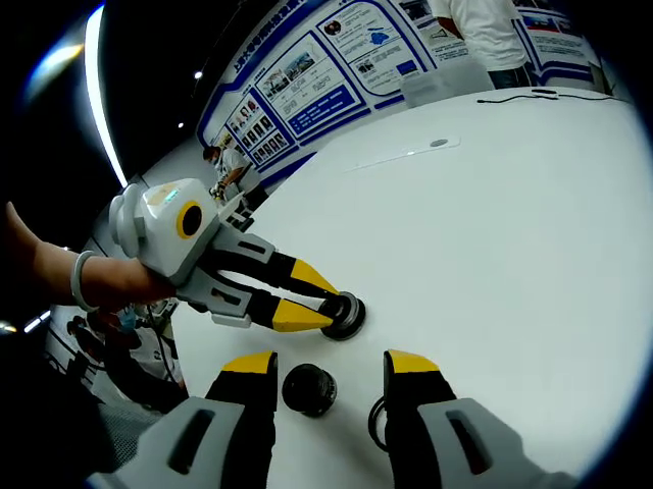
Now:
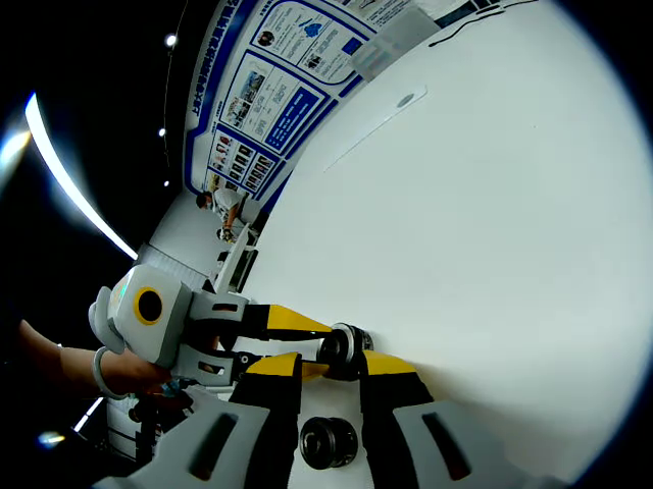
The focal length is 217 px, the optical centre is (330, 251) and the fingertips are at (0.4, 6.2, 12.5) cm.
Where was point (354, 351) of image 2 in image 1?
[354, 318]
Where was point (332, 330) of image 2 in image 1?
[339, 295]
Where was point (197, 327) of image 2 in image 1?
[215, 257]
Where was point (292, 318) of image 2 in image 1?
[312, 274]
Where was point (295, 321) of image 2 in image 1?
[313, 278]
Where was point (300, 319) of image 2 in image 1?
[318, 277]
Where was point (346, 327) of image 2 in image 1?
[352, 297]
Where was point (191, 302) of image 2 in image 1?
[217, 232]
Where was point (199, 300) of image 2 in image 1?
[226, 232]
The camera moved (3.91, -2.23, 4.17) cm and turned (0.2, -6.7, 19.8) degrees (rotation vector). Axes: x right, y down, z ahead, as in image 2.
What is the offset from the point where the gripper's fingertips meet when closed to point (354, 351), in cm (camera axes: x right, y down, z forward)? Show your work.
In image 1: (354, 318)
Lens distortion: too large to triangulate
Estimated depth ≈ 12.0 cm
Right of the camera ≈ 1.4 cm
Down from the camera ≈ 6.0 cm
From the fingertips = (right, down, depth) - fingertips = (1.4, 6.0, 12.0) - (0.4, 6.2, 12.5) = (1.0, -0.2, -0.5) cm
Between the fingers? yes
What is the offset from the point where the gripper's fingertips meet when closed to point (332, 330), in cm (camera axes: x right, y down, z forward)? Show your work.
In image 1: (339, 295)
Lens distortion: small
Without the rotation = (339, 295) rotated by (-0.2, 6.7, -19.8) degrees = (379, 286)
Shift in x = 379 - 332 = 47 px
Pixels from centre = 379 - 330 = 49 px
Depth = (focal length * move right - pixels from centre * move ahead) / shift = (217 * 3.91 - 49 * 4.17) / 47 = (848.47 - 204.33) / 47 = 644.14 / 47 = 13.7 cm
Right of the camera ≈ 0.1 cm
Down from the camera ≈ 5.2 cm
From the fingertips = (right, down, depth) - fingertips = (0.1, 5.2, 13.7) - (0.4, 6.2, 12.5) = (-0.3, -1.0, 1.2) cm
Between the fingers? maybe
